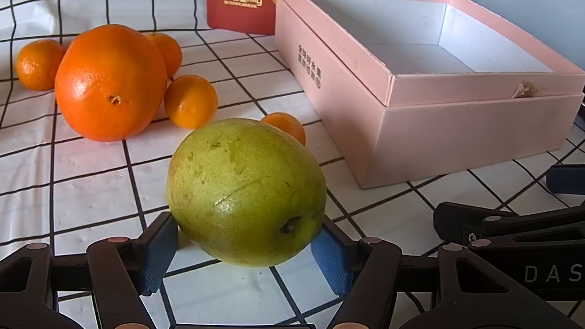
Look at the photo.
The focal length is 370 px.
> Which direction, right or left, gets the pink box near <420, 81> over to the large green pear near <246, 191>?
left
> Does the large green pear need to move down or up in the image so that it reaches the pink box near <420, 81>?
up
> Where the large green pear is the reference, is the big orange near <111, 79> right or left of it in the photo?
left
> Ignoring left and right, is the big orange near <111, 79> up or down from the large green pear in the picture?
up
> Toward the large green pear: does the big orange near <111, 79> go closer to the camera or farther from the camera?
closer
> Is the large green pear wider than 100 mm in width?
no
